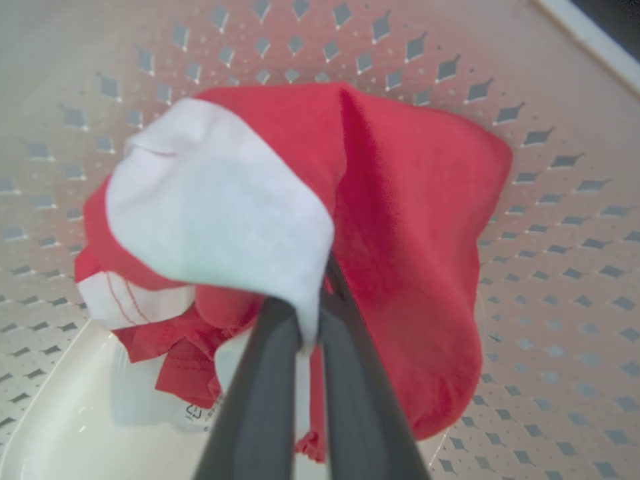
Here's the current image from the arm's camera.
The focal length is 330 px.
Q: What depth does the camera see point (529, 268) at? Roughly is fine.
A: I'd say 5 in.
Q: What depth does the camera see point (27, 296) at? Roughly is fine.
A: I'd say 5 in.
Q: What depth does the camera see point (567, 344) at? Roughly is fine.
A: I'd say 5 in.
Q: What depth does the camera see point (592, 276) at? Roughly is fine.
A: I'd say 5 in.
